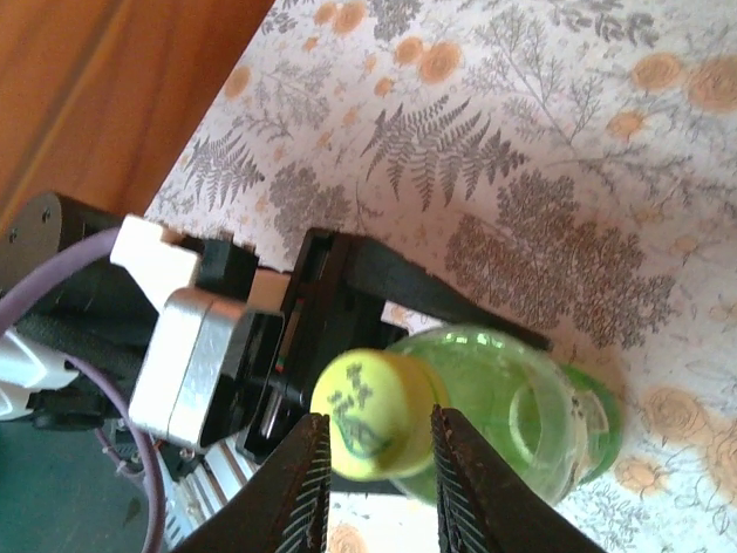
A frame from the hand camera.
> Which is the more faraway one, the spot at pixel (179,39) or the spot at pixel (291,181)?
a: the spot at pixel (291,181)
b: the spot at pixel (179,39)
b
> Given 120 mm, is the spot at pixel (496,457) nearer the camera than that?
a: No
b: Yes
b
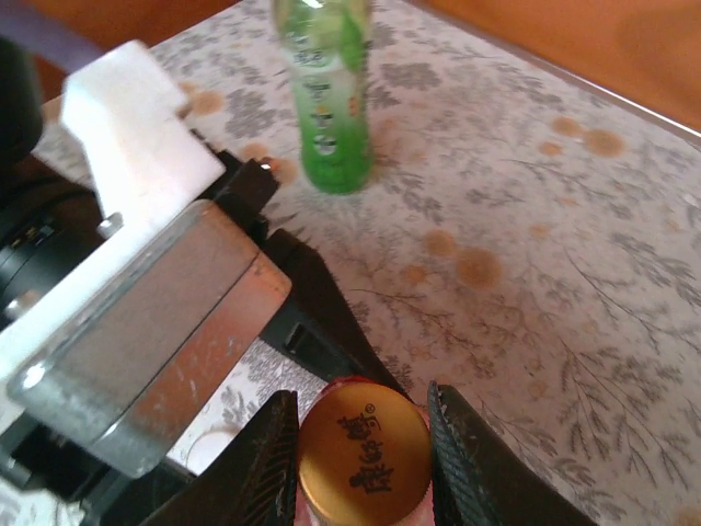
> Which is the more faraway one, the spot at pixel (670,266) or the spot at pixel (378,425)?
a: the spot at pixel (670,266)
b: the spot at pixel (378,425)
a
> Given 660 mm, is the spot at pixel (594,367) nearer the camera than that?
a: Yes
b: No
a
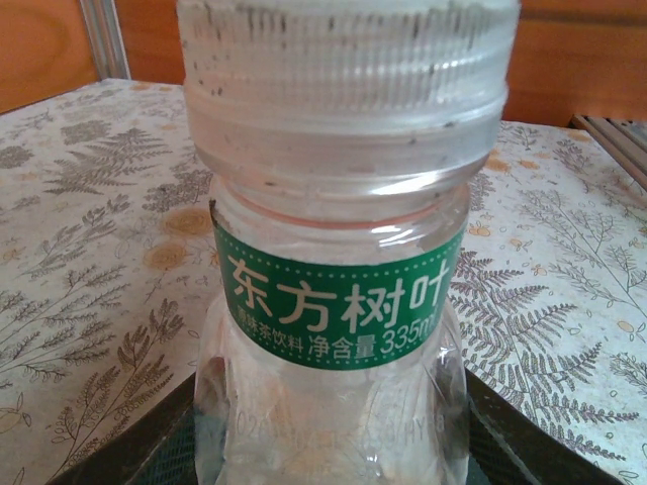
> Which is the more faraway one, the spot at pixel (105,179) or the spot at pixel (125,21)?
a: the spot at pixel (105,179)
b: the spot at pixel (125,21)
b
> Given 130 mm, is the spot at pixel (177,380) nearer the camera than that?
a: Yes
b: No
b
